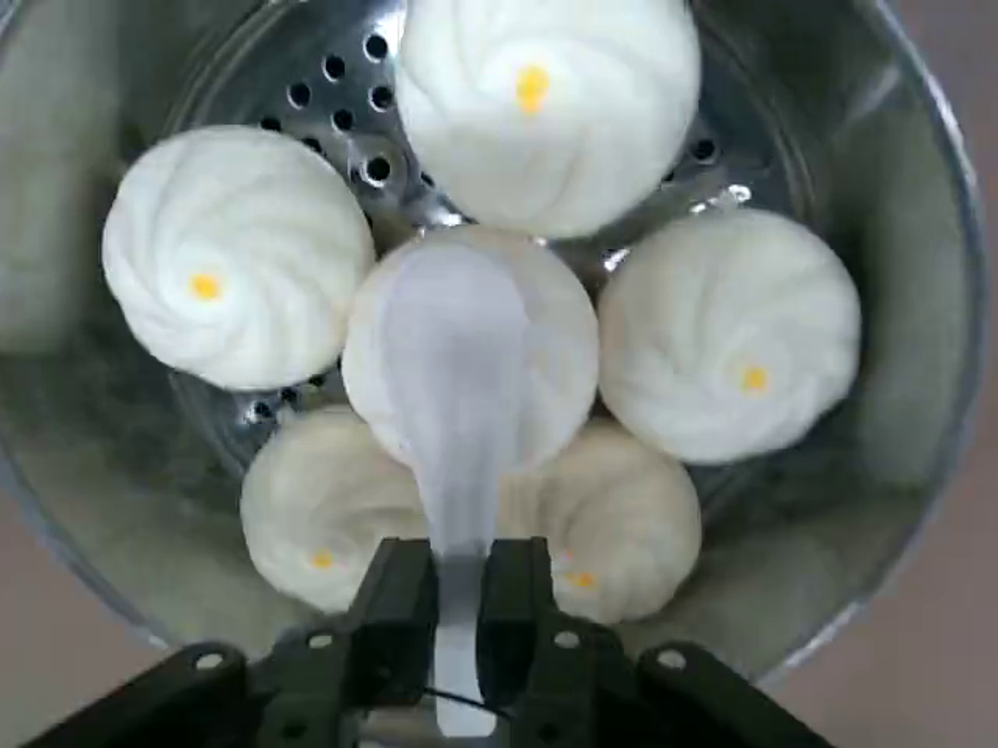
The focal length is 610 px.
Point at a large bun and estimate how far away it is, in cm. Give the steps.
Pixel: (234, 257)
Edge pixels: (112, 209), (353, 299)
Size in the image = sqrt((353 - 112)^2 + (299 - 209)^2) = 257 px
Real size: about 6.9 cm
Depth = focal length * real size / size in the image = 610 * 6.9 / 257 = 16.4 cm
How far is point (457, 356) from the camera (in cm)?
14.1
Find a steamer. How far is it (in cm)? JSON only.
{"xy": [919, 390], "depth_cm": 15.2}
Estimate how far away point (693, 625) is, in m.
0.205
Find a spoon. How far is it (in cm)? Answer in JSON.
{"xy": [454, 390], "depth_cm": 14.1}
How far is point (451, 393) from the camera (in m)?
0.141
